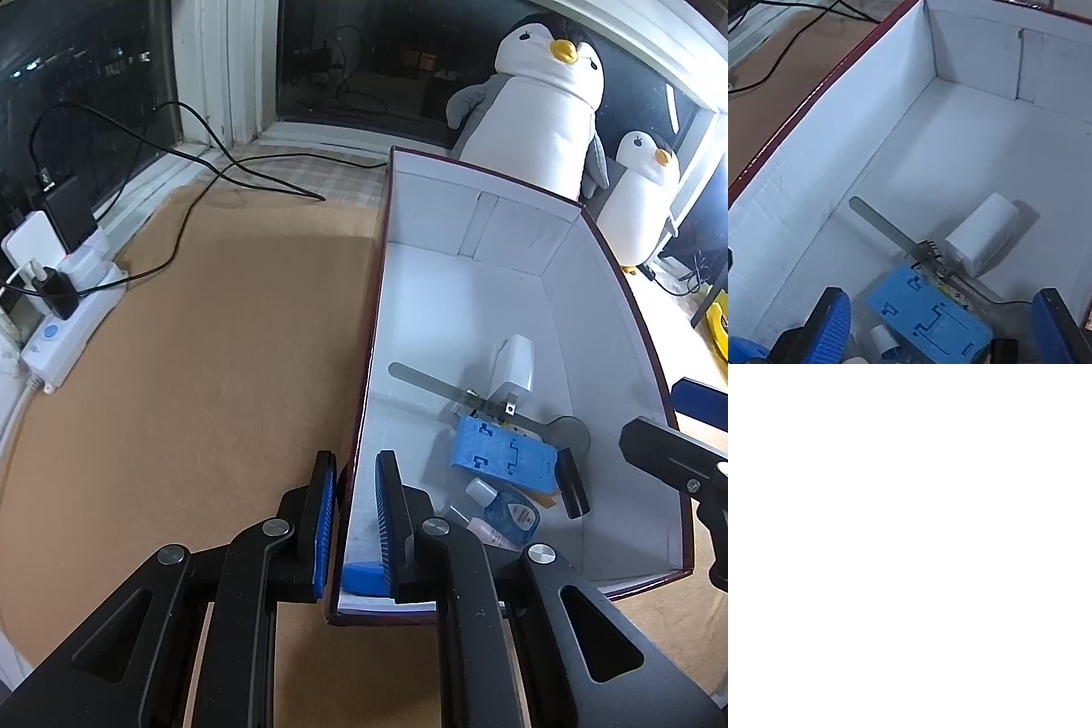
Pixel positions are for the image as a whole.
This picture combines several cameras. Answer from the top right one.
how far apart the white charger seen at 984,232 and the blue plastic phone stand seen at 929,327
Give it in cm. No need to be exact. 7 cm.
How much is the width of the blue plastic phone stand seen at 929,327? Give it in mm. 37 mm.
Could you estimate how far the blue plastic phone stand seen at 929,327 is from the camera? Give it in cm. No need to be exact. 22 cm.
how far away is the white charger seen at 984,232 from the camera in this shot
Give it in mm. 227 mm.
